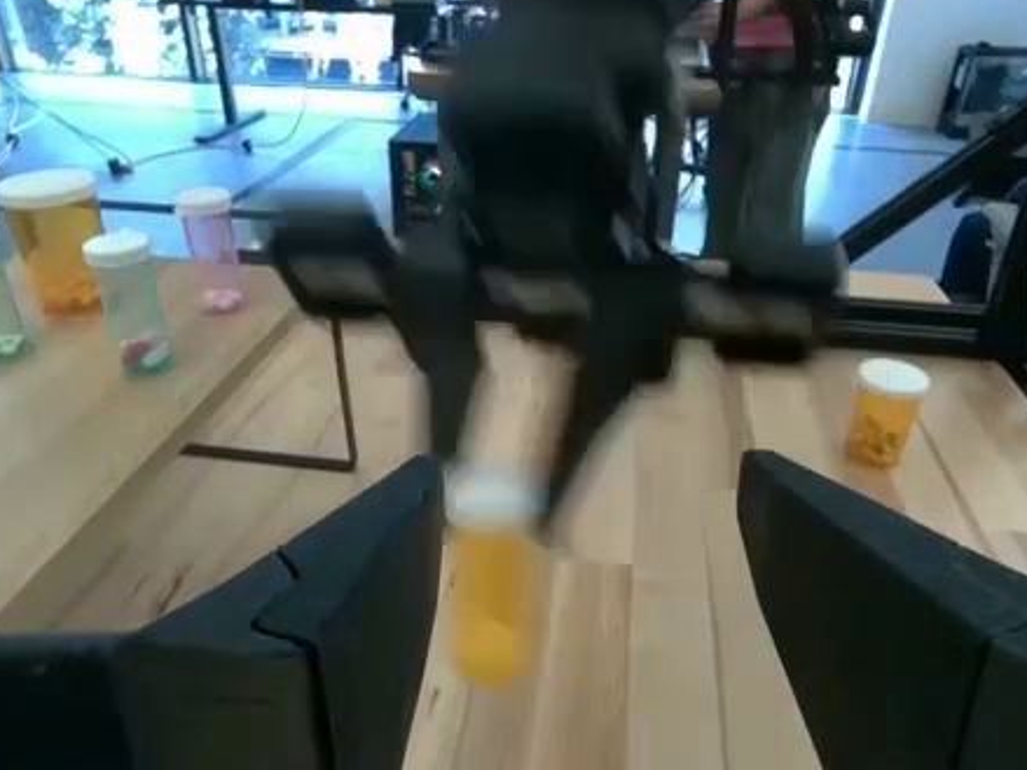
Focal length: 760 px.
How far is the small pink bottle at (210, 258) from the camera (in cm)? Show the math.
Actual size ≈ 6.5 cm
Endpoints: (200, 188), (219, 313)
Size in the image = √((219 - 200)² + (313 - 188)²) = 126 px
Depth = focal length × actual size / size in the image = 760 × 6.5 / 126 = 39.2 cm
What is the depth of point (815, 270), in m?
0.21
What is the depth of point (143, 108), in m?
4.60
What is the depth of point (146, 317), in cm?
33.7
